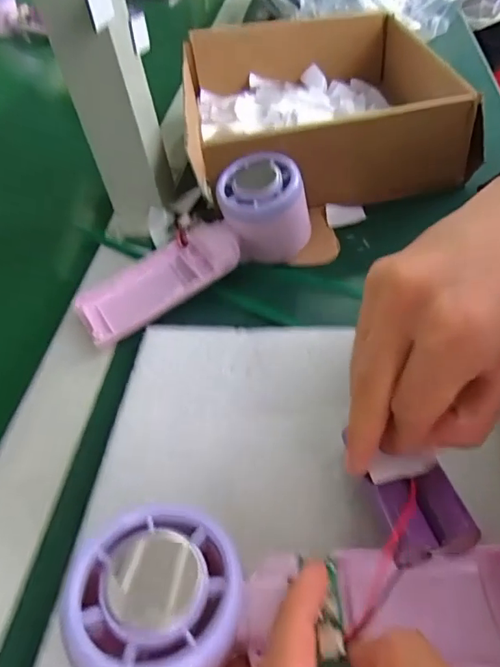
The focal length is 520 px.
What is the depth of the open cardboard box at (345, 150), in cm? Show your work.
Opposite edges: (185, 124), (481, 99)
Real size: about 25.7 cm
Apparent size = sqrt((481 - 185)^2 + (124 - 99)^2) = 297 px
Distance from the camera = focal length * real size / apparent size = 520 * 25.7 / 297 = 45.0 cm
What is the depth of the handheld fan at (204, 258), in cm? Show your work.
Opposite edges: (76, 301), (305, 195)
Real size: about 16.8 cm
Apparent size = sqrt((305 - 76)^2 + (301 - 195)^2) = 252 px
Distance from the camera = focal length * real size / apparent size = 520 * 16.8 / 252 = 34.7 cm
